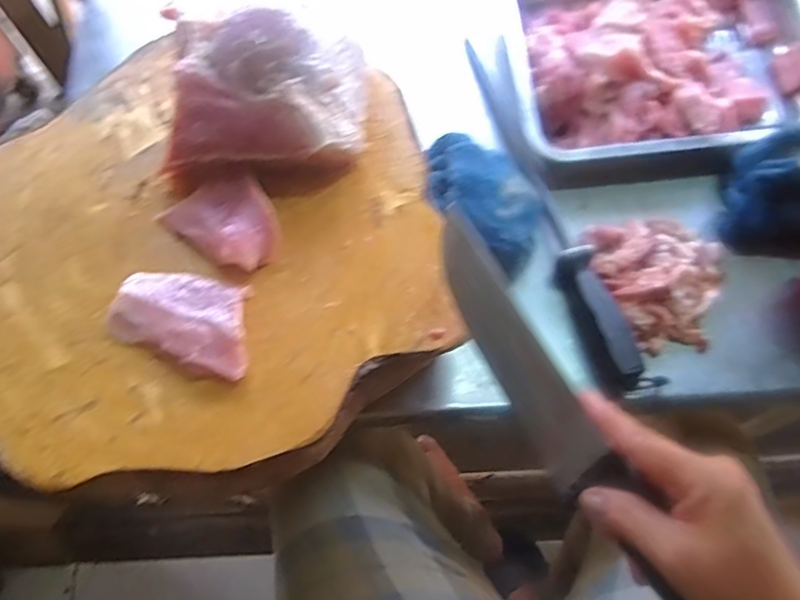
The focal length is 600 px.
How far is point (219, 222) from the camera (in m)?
0.452
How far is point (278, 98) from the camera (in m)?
0.434
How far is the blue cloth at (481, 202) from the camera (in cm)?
55.6
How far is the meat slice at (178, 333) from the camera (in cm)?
44.2
